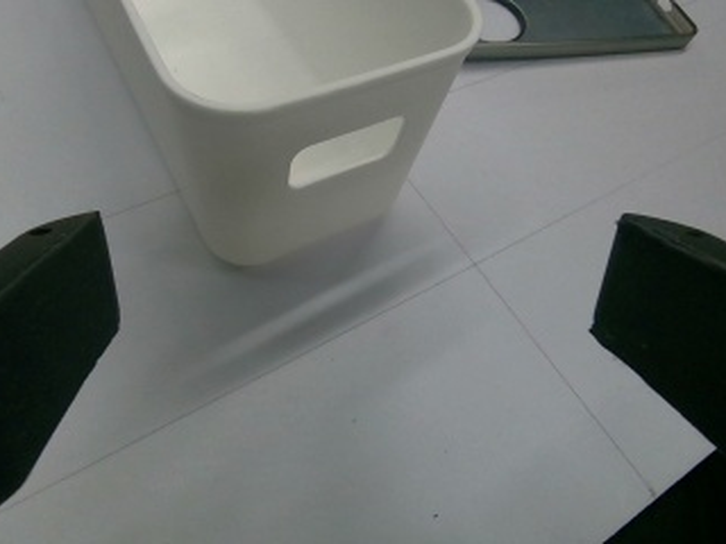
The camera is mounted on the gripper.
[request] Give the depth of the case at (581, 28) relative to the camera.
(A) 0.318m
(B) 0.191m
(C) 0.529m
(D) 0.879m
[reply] (A) 0.318m
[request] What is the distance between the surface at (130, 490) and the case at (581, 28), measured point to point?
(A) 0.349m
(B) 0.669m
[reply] (A) 0.349m
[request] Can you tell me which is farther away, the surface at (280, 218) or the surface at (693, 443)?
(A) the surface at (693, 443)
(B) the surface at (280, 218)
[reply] (A) the surface at (693, 443)
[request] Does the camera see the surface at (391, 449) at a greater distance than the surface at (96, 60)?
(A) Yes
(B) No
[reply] (B) No
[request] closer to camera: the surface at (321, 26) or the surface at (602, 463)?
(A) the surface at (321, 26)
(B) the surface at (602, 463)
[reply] (B) the surface at (602, 463)
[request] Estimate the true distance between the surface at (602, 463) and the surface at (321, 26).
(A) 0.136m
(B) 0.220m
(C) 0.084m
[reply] (B) 0.220m
